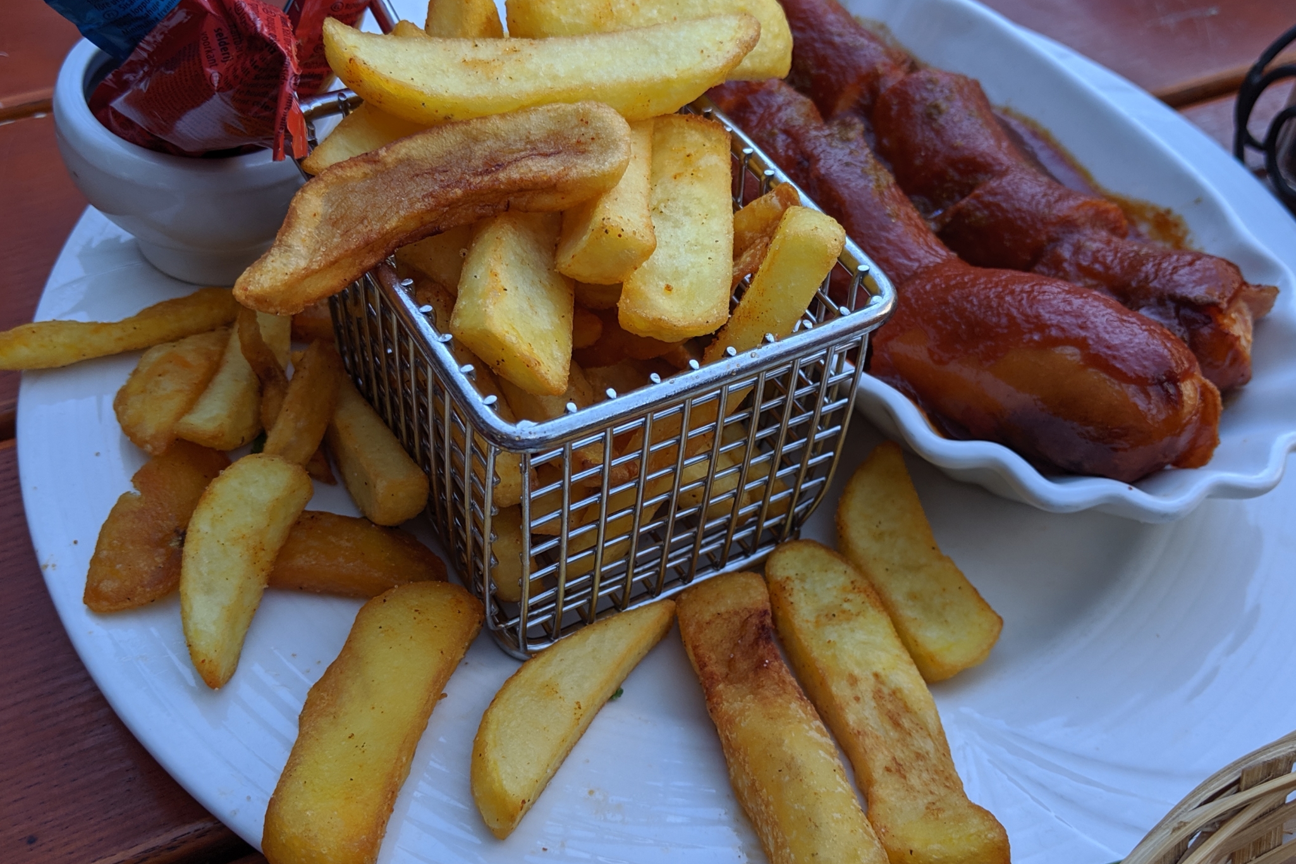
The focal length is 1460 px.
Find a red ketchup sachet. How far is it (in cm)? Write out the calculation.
Location: (210, 79)
Endpoints: (88, 105), (320, 55)
Size in the image = √((320 − 88)² + (105 − 55)²) = 237 px
True size ≈ 4.9 cm
Distance from the camera = focal length × true size / size in the image = 1460 × 4.9 / 237 = 30.2 cm
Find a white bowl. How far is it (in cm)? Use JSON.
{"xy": [1123, 171], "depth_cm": 41.1}
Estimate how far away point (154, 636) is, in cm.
29.7
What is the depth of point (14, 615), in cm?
31.0
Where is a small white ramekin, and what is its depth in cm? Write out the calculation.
Location: (171, 186)
Endpoints: (54, 108), (265, 250)
Size in the image = √((265 − 54)² + (250 − 108)²) = 254 px
True size ≈ 5.8 cm
Distance from the camera = focal length × true size / size in the image = 1460 × 5.8 / 254 = 33.3 cm
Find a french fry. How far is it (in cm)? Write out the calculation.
Location: (543, 67)
Endpoints: (342, 77), (753, 45)
Size in the image = √((753 − 342)² + (77 − 45)²) = 412 px
True size ≈ 8.2 cm
Distance from the camera = focal length × true size / size in the image = 1460 × 8.2 / 412 = 29.1 cm
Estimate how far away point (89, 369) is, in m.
0.344
